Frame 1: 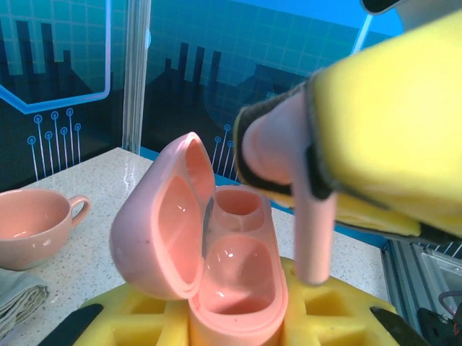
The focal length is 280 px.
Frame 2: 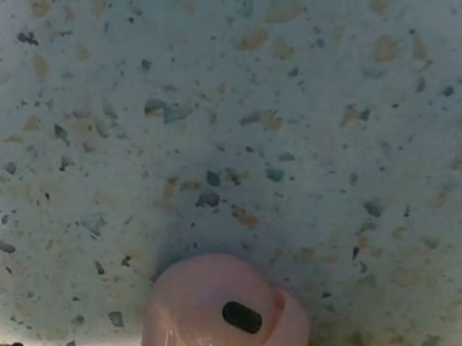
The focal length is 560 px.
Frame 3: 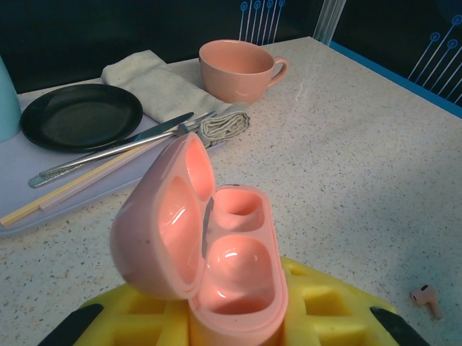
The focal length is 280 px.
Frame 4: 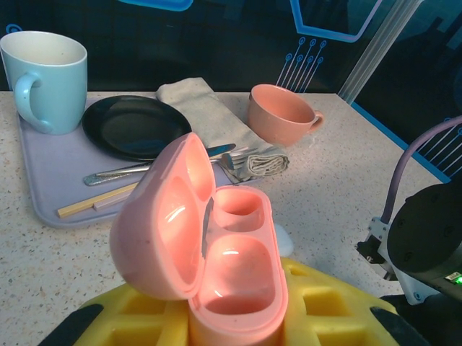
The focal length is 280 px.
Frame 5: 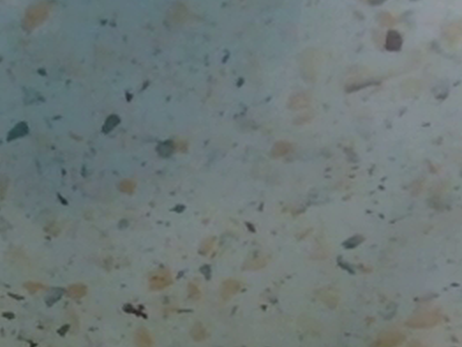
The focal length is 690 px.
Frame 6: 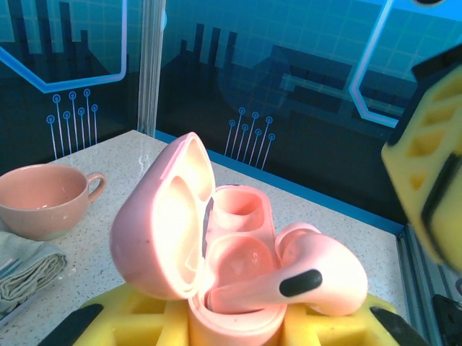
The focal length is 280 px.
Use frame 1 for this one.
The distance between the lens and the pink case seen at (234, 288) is 0.066 m.
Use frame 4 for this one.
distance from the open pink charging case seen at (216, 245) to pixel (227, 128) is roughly 0.400 m
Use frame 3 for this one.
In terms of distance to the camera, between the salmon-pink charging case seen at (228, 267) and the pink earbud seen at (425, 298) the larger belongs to the pink earbud.
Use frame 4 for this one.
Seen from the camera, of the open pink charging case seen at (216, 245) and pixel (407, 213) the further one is pixel (407, 213).
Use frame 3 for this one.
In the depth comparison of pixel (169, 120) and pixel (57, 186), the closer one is pixel (57, 186).
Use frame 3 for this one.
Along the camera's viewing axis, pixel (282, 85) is 0.539 m out.
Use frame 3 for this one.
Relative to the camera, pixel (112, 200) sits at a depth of 0.314 m.
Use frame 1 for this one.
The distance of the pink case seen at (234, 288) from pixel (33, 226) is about 0.477 m.
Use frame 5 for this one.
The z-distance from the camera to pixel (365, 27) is 0.074 m.
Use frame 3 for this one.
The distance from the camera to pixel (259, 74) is 0.397 m.
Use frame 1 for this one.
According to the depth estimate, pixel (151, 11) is 0.667 m from the camera.
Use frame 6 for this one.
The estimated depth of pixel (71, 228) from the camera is 0.436 m.
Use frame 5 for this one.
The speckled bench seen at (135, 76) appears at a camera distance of 0.072 m.
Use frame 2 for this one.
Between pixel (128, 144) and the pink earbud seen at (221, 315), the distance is 0.027 m.
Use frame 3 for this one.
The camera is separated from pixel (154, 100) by 0.419 m.
